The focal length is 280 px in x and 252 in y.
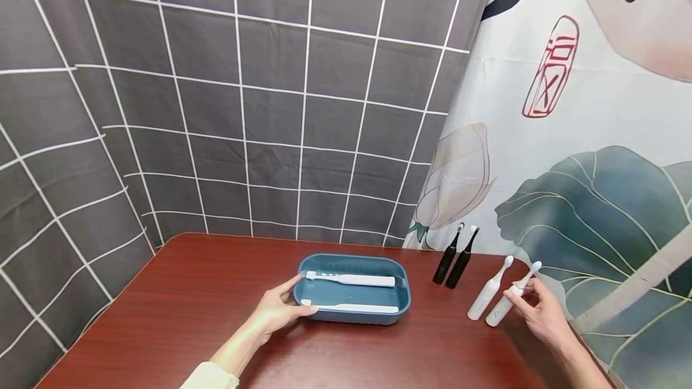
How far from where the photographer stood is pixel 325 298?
0.628 m

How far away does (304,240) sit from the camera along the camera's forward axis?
78.1cm

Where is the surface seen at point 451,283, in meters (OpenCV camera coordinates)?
(0.258, 0.244, 0.673)

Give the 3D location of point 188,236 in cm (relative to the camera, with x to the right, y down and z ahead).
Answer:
(-42.1, 12.6, 74.7)

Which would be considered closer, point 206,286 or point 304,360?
point 304,360

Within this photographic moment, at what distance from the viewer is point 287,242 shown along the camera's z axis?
0.772 m

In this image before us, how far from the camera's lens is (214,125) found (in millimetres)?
595

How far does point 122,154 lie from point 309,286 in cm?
51.7

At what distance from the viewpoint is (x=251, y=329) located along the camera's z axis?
1.428 ft

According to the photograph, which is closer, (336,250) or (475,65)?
(475,65)

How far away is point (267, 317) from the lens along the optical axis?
17.90 inches

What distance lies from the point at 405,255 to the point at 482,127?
426mm

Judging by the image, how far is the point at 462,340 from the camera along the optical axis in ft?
1.833

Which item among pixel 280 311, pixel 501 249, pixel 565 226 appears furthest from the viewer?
pixel 501 249

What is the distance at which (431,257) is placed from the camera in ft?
2.600

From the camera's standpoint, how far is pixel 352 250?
796 mm

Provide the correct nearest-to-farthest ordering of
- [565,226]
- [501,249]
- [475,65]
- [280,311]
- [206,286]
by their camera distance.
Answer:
[280,311]
[475,65]
[206,286]
[565,226]
[501,249]

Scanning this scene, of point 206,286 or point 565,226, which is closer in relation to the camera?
point 206,286

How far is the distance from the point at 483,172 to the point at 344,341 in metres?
0.520

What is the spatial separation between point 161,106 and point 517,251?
3.238 feet

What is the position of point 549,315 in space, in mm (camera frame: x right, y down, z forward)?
(351, 233, 468)

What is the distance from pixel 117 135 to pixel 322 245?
54.1 cm

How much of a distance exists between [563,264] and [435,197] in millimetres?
351
